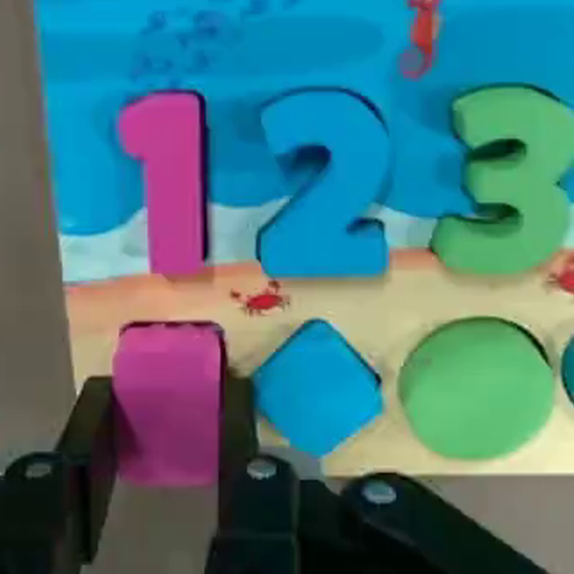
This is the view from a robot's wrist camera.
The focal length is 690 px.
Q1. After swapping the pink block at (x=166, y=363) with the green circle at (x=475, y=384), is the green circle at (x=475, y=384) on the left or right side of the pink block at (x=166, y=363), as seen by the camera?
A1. Left.

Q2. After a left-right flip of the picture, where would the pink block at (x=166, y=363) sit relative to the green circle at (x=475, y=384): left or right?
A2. Right.

